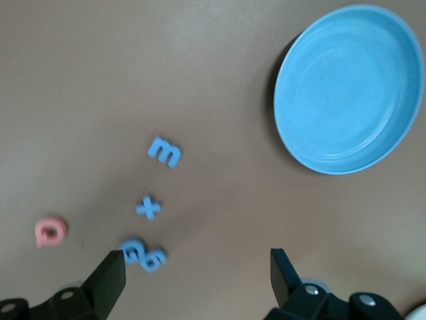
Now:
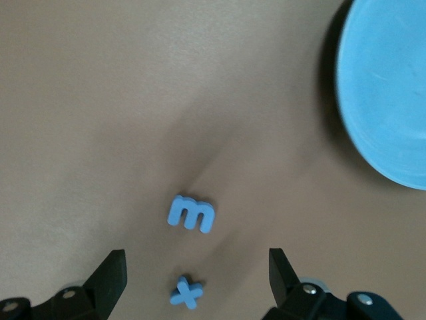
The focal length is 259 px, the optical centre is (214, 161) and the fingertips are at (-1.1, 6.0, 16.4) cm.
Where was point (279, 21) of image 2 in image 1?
[251, 39]
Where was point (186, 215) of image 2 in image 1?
[161, 151]
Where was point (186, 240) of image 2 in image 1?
[157, 169]
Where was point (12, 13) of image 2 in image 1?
out of view
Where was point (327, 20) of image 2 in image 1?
[281, 47]
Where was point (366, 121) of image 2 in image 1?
[291, 119]
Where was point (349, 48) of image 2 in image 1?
[289, 69]
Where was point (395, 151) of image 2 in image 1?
[306, 143]
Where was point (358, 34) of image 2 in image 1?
[297, 61]
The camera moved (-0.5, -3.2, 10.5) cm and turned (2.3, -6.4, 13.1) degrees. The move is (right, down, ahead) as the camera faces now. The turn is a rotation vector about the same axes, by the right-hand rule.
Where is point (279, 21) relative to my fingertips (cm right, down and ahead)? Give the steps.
Match in image 1: (251, 39)
Lens distortion: small
Without the rotation = (251, 39) rotated by (-2.3, 6.4, -13.1) degrees = (252, 41)
Disparity in x = 252 - 279 = -27 px
Pixels from centre = 252 - 214 = 38 px
Depth = (focal length * move right - pixels from centre * move ahead) / disparity = (259 * (-0.5) - 38 * 10.5) / (-27) = (-129.5 - 399) / (-27) = -528.5 / (-27) = 19.6 cm
Right of the camera = (x - centre x) * depth / focal length = (279 - 214) * 19.6 / 259 = 4.9 cm
Down from the camera = (y - centre y) * depth / focal length = (21 - 161) * 19.6 / 259 = -10.6 cm
Offset = (right, down, depth) - fingertips = (4.9, -10.6, 19.6) - (-1.1, 6.0, 16.4) = (6.0, -16.6, 3.2) cm
Between the fingers? no
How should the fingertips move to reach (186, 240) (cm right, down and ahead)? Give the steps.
Match in image 1: (157, 169)
Lens distortion: small
Without the rotation = (157, 169) rotated by (-2.3, 6.4, -13.1) degrees = (191, 188)
Disparity in y = 188 - 240 = -52 px
Pixels from centre = 188 - 161 = 27 px
Depth = (focal length * move down - pixels from centre * move ahead) / disparity = (259 * (-3.2) - 27 * 10.5) / (-52) = (-828.8 - 283.5) / (-52) = -1112.3 / (-52) = 21.4 cm
Right of the camera = (x - centre x) * depth / focal length = (186 - 214) * 21.4 / 259 = -2.3 cm
Down from the camera = (y - centre y) * depth / focal length = (240 - 161) * 21.4 / 259 = 6.5 cm
Offset = (right, down, depth) - fingertips = (-2.3, 6.5, 21.4) - (-1.1, 6.0, 16.4) = (-1.2, 0.5, 5.0) cm
Between the fingers? no
